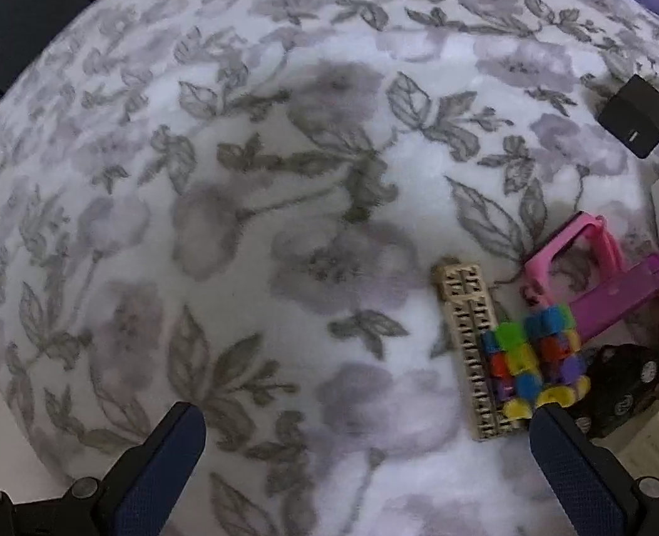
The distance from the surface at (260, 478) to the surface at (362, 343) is 8.2 centimeters.
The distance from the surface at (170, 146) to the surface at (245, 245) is 10.2 centimeters.
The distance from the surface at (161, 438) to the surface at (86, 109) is 32.8 centimeters.
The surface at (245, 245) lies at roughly 20.3 centimeters from the camera.
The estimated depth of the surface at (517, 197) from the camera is 18.9 centimeters.
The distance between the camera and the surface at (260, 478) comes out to 16.2 centimeters.
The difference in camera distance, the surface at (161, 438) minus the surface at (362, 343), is -9.2 centimeters.
